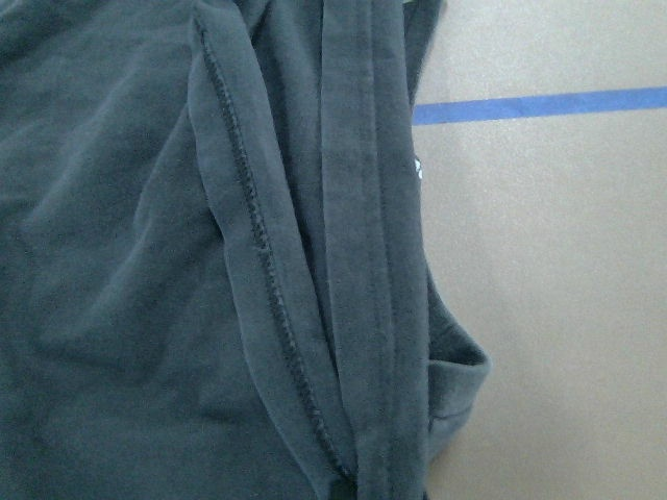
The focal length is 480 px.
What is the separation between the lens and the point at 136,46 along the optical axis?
0.226 m

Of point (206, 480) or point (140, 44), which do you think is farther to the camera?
point (140, 44)

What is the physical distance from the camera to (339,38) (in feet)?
0.647

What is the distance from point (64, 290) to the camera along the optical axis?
18.6 centimetres

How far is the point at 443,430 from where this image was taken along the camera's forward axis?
0.161 meters

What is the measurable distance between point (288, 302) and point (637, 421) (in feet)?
0.410

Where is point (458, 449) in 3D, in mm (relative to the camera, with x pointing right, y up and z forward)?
(42, -69, 165)

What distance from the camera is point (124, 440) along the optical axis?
16.8 centimetres

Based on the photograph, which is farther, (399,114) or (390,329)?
(399,114)

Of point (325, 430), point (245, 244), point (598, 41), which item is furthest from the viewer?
point (598, 41)

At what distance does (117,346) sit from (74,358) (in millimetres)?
17

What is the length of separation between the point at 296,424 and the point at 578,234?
12.6 centimetres

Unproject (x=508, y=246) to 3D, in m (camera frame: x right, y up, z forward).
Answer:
(0.067, 0.001, 0.185)

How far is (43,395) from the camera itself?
0.175 meters

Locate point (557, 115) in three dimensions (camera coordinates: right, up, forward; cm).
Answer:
(9.2, 5.6, 20.0)

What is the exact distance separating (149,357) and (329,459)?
76mm

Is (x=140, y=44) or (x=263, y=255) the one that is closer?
(x=263, y=255)

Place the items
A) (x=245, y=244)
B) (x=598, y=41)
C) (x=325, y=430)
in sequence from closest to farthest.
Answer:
(x=325, y=430), (x=245, y=244), (x=598, y=41)

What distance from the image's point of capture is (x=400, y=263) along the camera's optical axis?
162mm

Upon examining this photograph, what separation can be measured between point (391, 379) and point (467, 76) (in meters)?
0.137

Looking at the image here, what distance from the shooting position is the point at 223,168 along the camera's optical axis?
18.7 cm

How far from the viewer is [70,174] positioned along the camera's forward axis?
0.653 ft

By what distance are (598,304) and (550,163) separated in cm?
5.9
